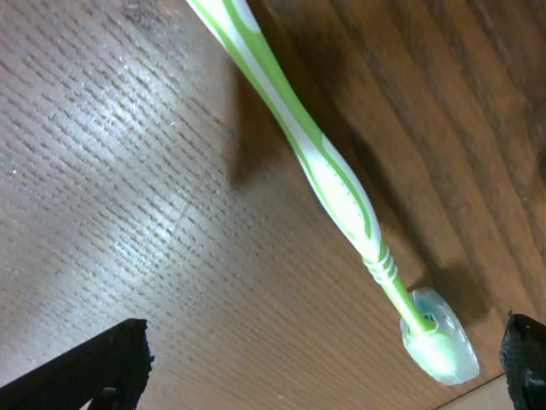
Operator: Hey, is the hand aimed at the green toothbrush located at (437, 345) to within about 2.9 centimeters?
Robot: Nope
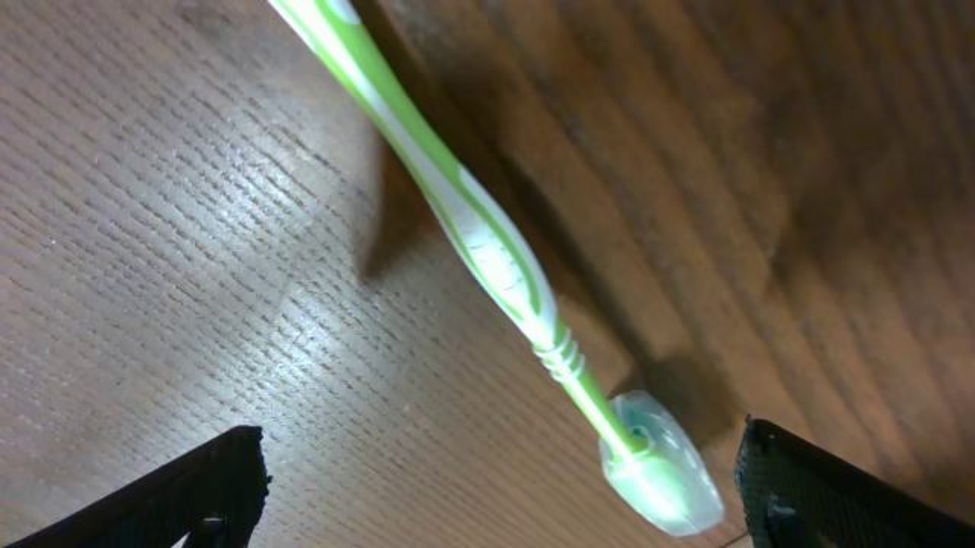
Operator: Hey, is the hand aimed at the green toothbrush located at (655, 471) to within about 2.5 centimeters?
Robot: Nope
